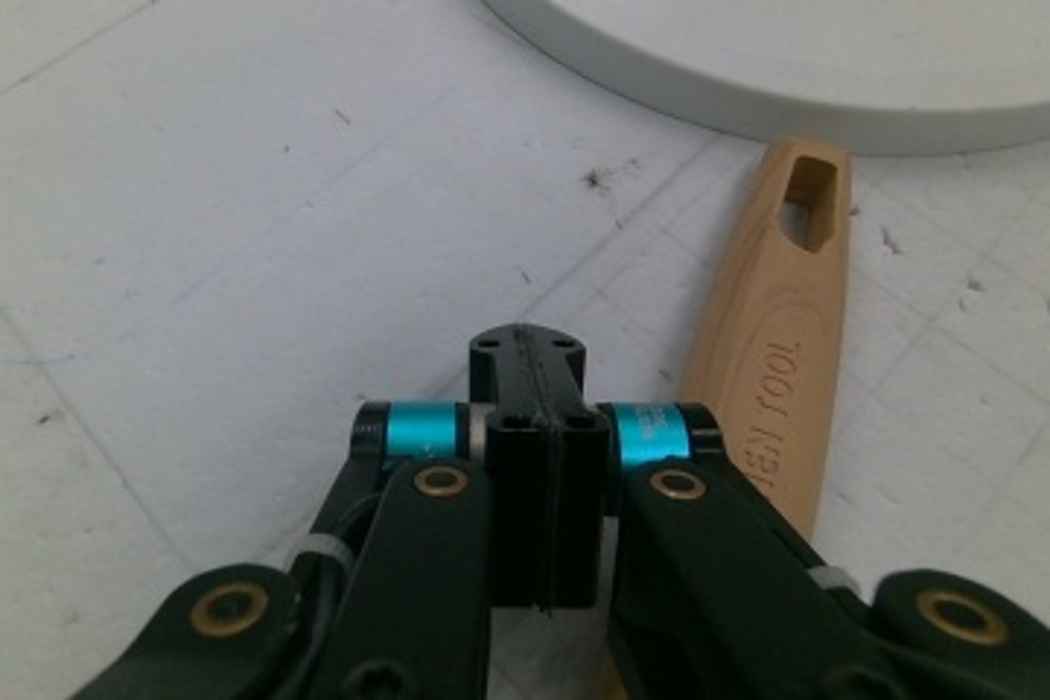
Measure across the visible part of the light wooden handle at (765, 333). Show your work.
Physical size ≈ 2.3 cm
Edge pixels: (702, 325), (841, 344)
Size in pixels = sqrt((841 - 702)^2 + (344 - 325)^2) = 140 px
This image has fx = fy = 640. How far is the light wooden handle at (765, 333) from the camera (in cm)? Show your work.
Depth = focal length * physical size / size in pixels = 640 * 2.3 / 140 = 10.5 cm
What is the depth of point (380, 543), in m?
0.060
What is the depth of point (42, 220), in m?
0.134
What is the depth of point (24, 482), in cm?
11.1
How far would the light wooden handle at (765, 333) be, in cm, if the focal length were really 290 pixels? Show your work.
Depth = focal length * physical size / size in pixels = 290 * 2.3 / 140 = 4.8 cm
